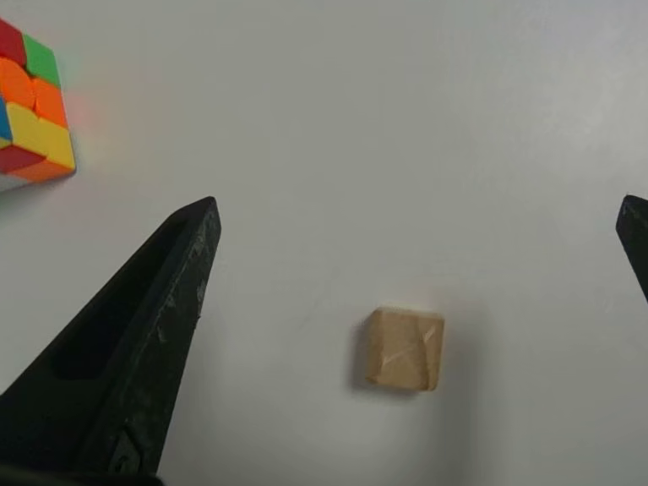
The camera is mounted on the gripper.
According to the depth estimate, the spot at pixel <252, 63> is 9 inches from the camera.
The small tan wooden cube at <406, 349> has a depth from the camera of 8 inches.
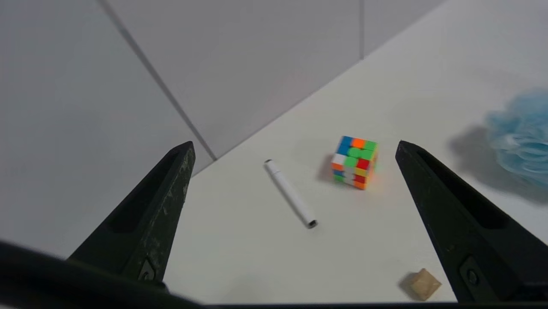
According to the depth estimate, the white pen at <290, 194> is 18 inches from the camera.
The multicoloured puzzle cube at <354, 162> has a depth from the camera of 16 inches.
